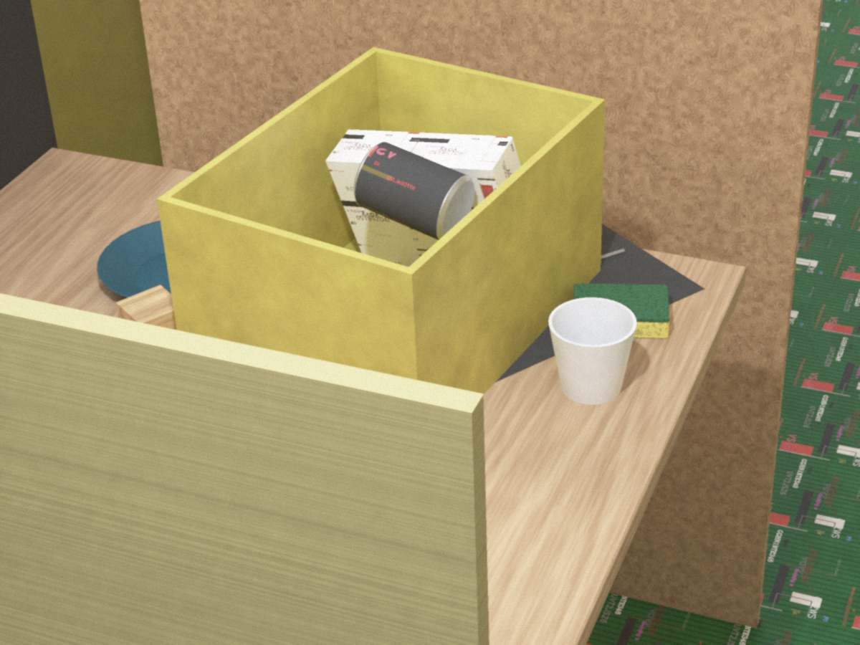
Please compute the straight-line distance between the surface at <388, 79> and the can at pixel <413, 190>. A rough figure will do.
around 0.3 m

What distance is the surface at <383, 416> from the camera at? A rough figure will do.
around 1.0 m

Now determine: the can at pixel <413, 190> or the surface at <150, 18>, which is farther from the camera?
the surface at <150, 18>

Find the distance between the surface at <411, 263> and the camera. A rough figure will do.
around 1.9 m

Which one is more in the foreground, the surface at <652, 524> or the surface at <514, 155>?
the surface at <514, 155>

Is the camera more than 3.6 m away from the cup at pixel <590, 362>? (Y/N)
N

